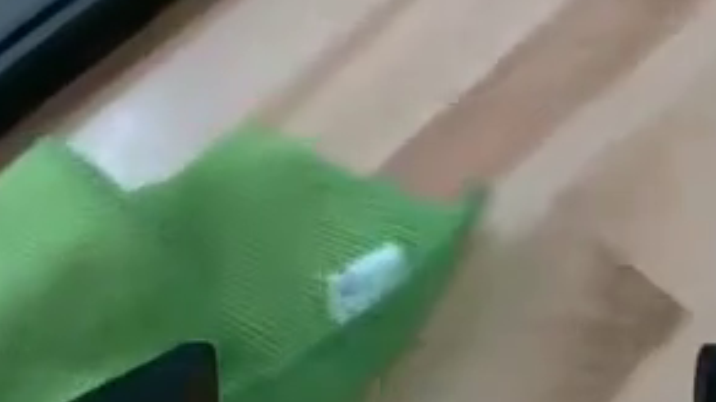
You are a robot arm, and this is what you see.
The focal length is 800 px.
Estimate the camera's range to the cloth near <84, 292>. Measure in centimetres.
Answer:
Around 18.9 centimetres
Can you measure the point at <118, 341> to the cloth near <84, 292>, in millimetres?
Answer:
Around 14 millimetres
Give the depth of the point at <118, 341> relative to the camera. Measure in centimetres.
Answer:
Around 19.2 centimetres
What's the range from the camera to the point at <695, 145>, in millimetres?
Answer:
Around 231 millimetres
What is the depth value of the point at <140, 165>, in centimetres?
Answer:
Around 26.6 centimetres
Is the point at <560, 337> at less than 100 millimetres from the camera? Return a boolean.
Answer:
False
